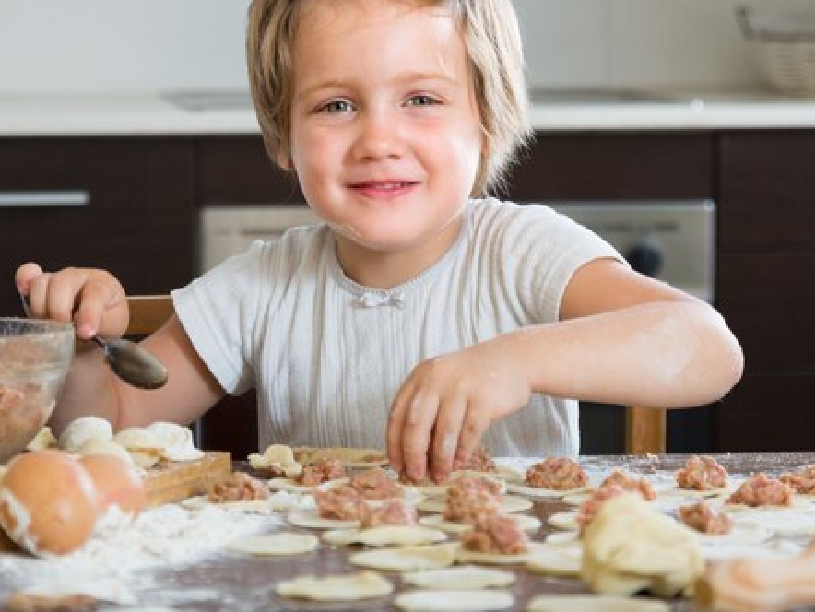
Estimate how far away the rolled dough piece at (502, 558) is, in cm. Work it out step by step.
Edges: (457, 554), (546, 550)
True size: about 4.6 cm
Size in pixels = sqrt((546 - 457)^2 + (554 - 550)^2) = 89 px
Focal length: about 1800 px
Distance from the camera = focal length * true size / size in pixels = 1800 * 4.6 / 89 = 93.0 cm
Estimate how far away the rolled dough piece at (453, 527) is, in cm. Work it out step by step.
Edges: (419, 523), (541, 523)
True size: about 6.9 cm
Size in pixels = 541 - 419 = 122 px
Distance from the camera = focal length * true size / size in pixels = 1800 * 6.9 / 122 = 101.8 cm
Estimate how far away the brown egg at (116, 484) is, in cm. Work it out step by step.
Edges: (102, 454), (134, 513)
True size: about 3.8 cm
Size in pixels = sqrt((134 - 102)^2 + (513 - 454)^2) = 67 px
Distance from the camera = focal length * true size / size in pixels = 1800 * 3.8 / 67 = 102.1 cm
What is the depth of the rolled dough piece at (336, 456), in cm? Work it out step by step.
Edges: (294, 455), (387, 459)
True size: about 6.4 cm
Size in pixels = sqrt((387 - 294)^2 + (459 - 455)^2) = 93 px
Distance from the camera = focal length * true size / size in pixels = 1800 * 6.4 / 93 = 123.9 cm
